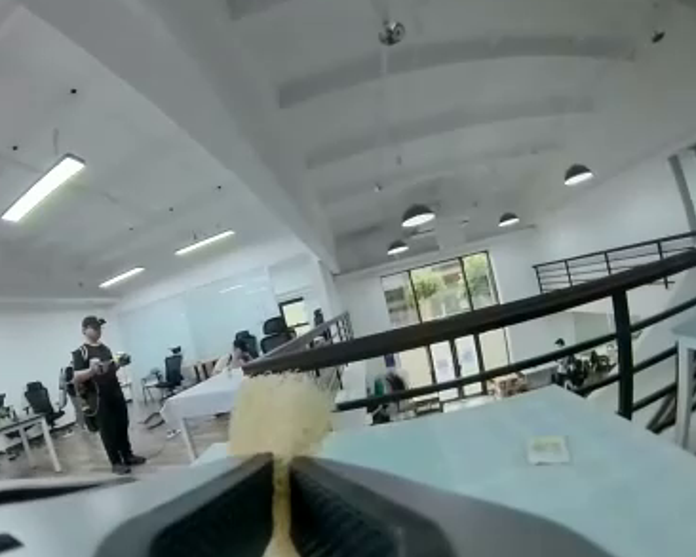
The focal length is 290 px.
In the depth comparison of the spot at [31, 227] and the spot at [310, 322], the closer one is the spot at [31, 227].
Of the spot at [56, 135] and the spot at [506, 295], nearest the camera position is the spot at [56, 135].
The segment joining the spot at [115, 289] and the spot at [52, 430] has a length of 3.26 m.
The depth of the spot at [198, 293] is 5.27 m.
